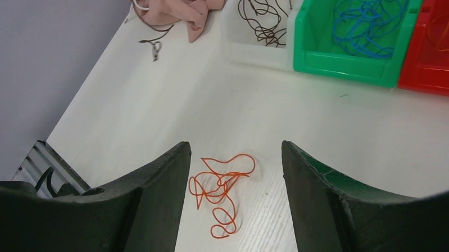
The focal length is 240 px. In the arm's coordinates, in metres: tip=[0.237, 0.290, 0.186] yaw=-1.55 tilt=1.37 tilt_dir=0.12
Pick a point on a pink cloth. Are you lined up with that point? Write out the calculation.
Pink cloth: at (177, 1)
Spot straight below the gripper: (300, 189)
Offset right in the image ≈ -0.182 m
Offset up in the image ≈ 0.360 m
Image right, in the arm's axes = (cos(yaw), sin(yaw)) = (cos(-1.55), sin(-1.55)) = (0.021, -1.000)
Image up, in the arm's axes = (-sin(yaw), cos(yaw)) = (1.000, 0.021)
Move = offset right × image right + offset up × image up = -0.182 × (0.021, -1.000) + 0.360 × (1.000, 0.021) = (0.356, 0.190) m
New position = tip + move = (0.237, 0.290) + (0.356, 0.190) = (0.593, 0.480) m
Distance to move = √(0.356² + 0.190²) = 0.404 m
Lined up (within 0.02 m)? 0.404 ≥ 0.02, so no
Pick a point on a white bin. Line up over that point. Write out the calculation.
White bin: at (247, 51)
Spot straight below the gripper: (300, 189)
Offset right in the image ≈ -0.046 m
Offset up in the image ≈ 0.198 m
Image right, in the arm's axes = (cos(yaw), sin(yaw)) = (cos(-1.55), sin(-1.55)) = (0.021, -1.000)
Image up, in the arm's axes = (-sin(yaw), cos(yaw)) = (1.000, 0.021)
Move = offset right × image right + offset up × image up = -0.046 × (0.021, -1.000) + 0.198 × (1.000, 0.021) = (0.197, 0.050) m
New position = tip + move = (0.237, 0.290) + (0.197, 0.050) = (0.434, 0.340) m
Distance to move = √(0.197² + 0.050²) = 0.203 m
Lined up already (within 0.02 m)? 0.203 ≥ 0.02, so no
